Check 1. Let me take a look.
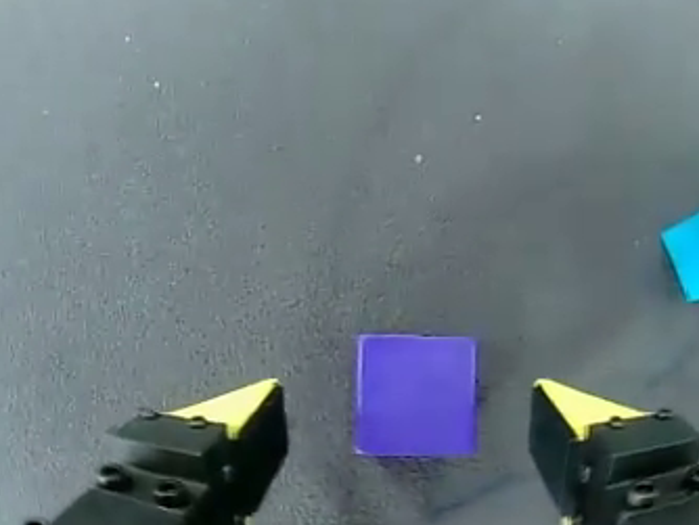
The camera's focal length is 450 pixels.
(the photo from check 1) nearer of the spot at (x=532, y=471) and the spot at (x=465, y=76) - the spot at (x=532, y=471)
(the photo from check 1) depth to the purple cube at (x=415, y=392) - 10.0 cm
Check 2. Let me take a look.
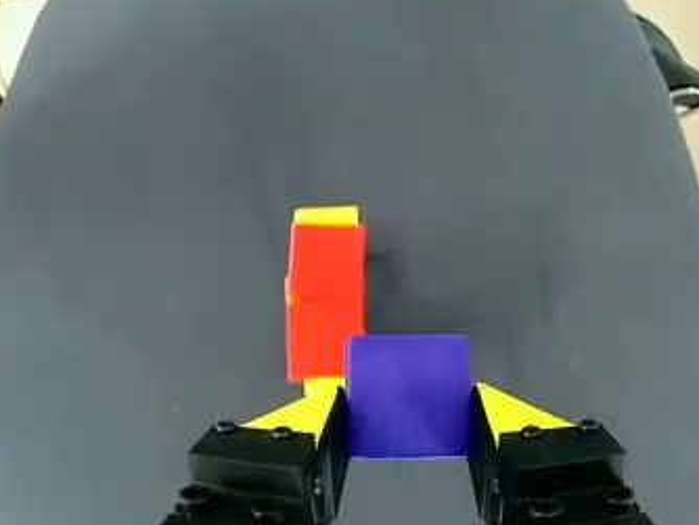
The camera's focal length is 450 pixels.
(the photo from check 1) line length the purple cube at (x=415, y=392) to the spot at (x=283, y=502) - 6.1 cm
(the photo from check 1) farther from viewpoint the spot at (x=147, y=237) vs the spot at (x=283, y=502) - the spot at (x=147, y=237)
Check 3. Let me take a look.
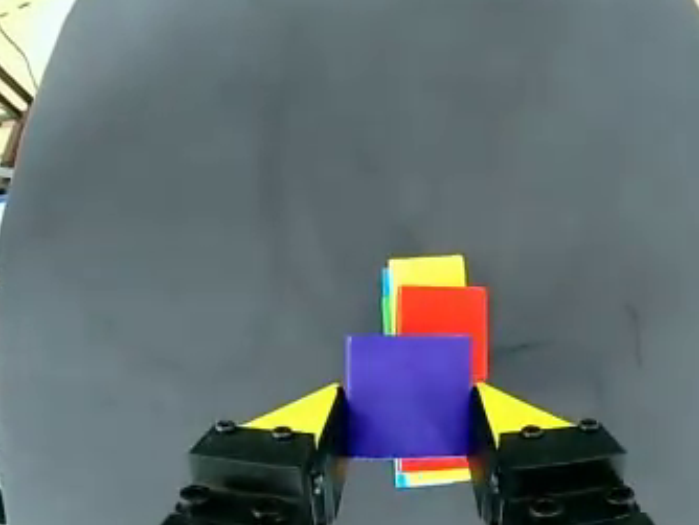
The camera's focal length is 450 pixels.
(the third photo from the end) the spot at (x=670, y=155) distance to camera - 14.2 cm
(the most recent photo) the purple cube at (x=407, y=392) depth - 12.2 cm
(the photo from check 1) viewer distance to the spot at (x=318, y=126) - 14.9 cm
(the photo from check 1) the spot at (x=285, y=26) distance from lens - 16.0 cm
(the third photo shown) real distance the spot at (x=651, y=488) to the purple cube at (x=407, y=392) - 22.2 cm
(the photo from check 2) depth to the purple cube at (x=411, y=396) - 12.0 cm
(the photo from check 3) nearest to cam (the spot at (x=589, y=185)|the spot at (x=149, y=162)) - the spot at (x=589, y=185)
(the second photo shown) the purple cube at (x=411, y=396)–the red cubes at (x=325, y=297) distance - 5.7 cm
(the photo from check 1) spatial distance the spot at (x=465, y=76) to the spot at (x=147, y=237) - 12.9 cm
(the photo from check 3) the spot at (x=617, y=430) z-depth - 22.2 cm
